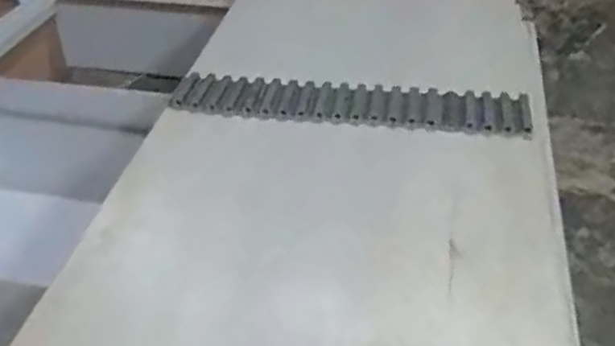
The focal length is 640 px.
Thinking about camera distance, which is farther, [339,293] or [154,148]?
[154,148]

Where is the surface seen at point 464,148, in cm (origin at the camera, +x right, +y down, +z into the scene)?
(31.6, -4.9, 128.2)

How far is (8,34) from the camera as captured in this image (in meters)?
2.063

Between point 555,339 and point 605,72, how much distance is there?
1597 mm

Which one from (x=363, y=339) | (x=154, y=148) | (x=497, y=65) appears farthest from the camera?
(x=497, y=65)

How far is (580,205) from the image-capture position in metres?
1.727

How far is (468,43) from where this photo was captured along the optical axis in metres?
1.798

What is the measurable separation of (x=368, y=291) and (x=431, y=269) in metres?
0.115

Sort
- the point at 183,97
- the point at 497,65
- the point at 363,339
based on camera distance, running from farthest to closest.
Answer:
the point at 497,65
the point at 183,97
the point at 363,339

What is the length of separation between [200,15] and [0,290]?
4.602 feet

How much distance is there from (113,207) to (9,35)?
1.193m

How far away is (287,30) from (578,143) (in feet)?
3.082

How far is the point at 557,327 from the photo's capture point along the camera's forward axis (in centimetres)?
100.1

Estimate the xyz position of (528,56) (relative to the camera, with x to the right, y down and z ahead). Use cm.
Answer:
(60.3, -31.7, 173.5)

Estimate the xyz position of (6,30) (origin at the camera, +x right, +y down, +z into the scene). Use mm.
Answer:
(-979, -462, 2070)

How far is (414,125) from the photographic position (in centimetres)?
136.3

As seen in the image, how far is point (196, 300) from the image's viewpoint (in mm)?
1009

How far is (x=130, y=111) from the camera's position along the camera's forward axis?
196.4cm

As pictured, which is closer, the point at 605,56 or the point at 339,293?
the point at 339,293

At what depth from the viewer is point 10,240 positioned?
1691 mm

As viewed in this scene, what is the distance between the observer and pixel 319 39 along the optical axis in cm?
184.9

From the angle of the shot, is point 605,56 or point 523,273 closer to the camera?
point 523,273

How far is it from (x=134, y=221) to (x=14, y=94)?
1001mm
